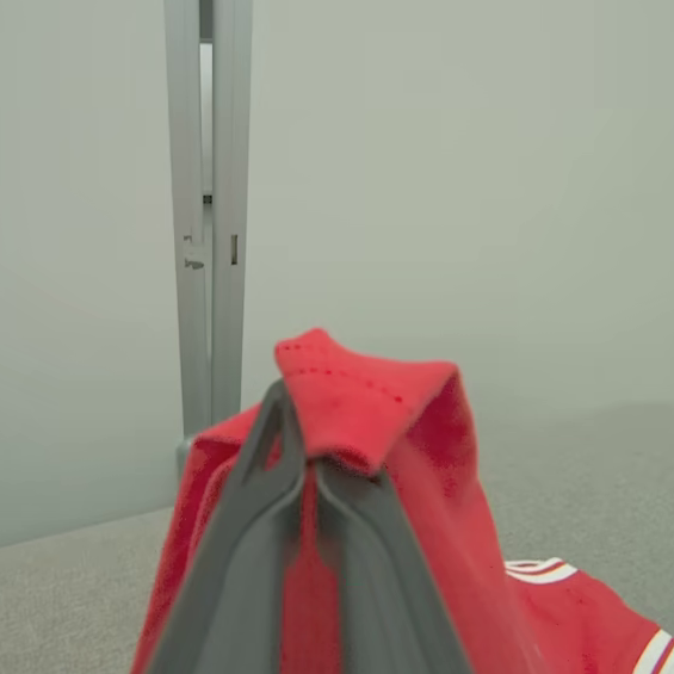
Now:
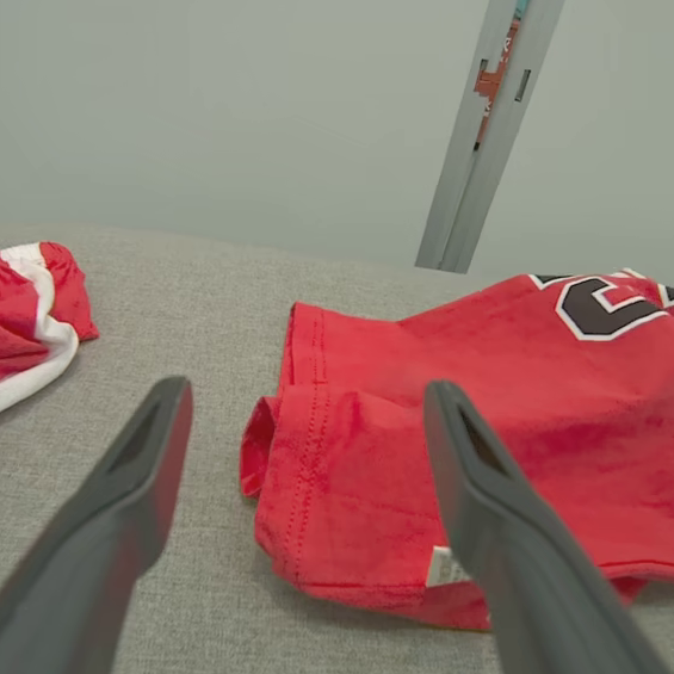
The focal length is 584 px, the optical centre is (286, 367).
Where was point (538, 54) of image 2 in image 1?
[239, 219]
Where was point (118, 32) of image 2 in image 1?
out of view
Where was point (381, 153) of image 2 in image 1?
[109, 347]
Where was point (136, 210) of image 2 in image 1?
out of view
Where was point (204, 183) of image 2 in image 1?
out of view
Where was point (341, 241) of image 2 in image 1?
[98, 438]
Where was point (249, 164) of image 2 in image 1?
out of view
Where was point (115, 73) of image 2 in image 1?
out of view
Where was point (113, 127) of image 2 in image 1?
out of view
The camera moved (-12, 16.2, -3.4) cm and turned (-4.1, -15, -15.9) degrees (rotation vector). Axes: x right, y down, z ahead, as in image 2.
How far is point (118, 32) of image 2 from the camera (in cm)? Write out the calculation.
Same point in image 1: out of view, so can't triangulate
Depth by eye ≈ 63.4 cm
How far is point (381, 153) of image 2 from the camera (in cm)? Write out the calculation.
Same point in image 1: (109, 347)
Lens distortion: small
With the camera's turn undone = (109, 347) rotated by (4.1, 15, 15.9) degrees = (282, 281)
Disparity in y = 281 − 153 = 128 px
Pixels from centre = 281 − 367 = -86 px
Depth = (focal length × move down − pixels from centre × move ahead) ÷ disparity = (584 × 16.2 − (-86) × (-3.4)) ÷ 128 = (9460.8 − 292.4) ÷ 128 = 9168.4 ÷ 128 = 71.6 cm
